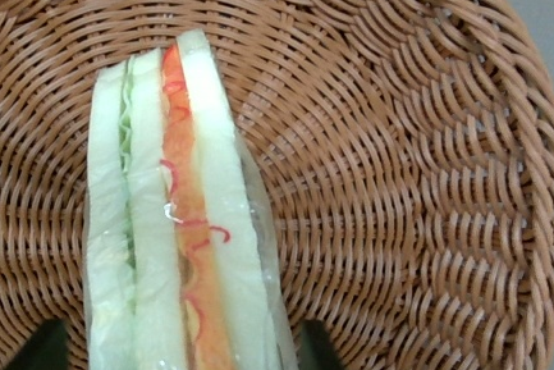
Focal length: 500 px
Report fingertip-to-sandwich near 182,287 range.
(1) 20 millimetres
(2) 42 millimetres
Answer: 2
